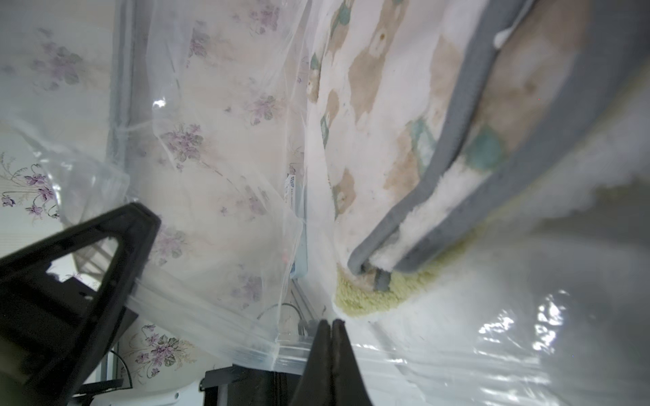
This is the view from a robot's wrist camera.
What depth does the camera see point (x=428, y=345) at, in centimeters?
About 15.2 centimeters from the camera.
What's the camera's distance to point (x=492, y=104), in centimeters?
About 8.3 centimeters.
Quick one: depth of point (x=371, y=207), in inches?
Close to 6.1 inches.
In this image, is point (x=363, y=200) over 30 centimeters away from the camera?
No.
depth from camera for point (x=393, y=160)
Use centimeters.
It's 14.0 centimeters away.
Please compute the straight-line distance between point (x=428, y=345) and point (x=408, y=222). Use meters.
Approximately 0.088 meters.
